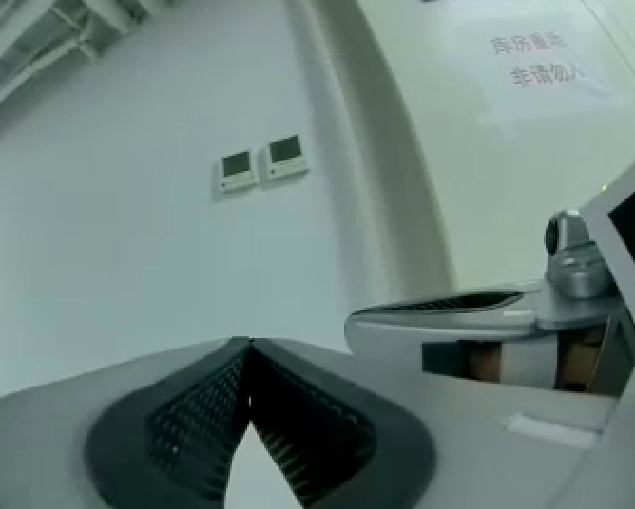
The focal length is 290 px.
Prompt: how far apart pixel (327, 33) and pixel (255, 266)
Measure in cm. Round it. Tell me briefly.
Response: Pixel (255, 266) lies at a distance from pixel (327, 33) of about 54 cm.

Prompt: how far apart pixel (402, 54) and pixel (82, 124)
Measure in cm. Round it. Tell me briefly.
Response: Pixel (82, 124) lies at a distance from pixel (402, 54) of about 96 cm.

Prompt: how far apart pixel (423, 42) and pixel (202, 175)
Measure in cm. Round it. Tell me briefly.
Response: Pixel (202, 175) lies at a distance from pixel (423, 42) of about 52 cm.

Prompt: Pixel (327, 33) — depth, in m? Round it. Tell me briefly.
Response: The distance between the lens and pixel (327, 33) is 0.54 m.

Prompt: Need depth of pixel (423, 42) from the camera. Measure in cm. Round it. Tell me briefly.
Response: The distance between the lens and pixel (423, 42) is 44 cm.

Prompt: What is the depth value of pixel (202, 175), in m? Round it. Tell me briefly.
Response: Measured from the camera, pixel (202, 175) is 0.57 m away.

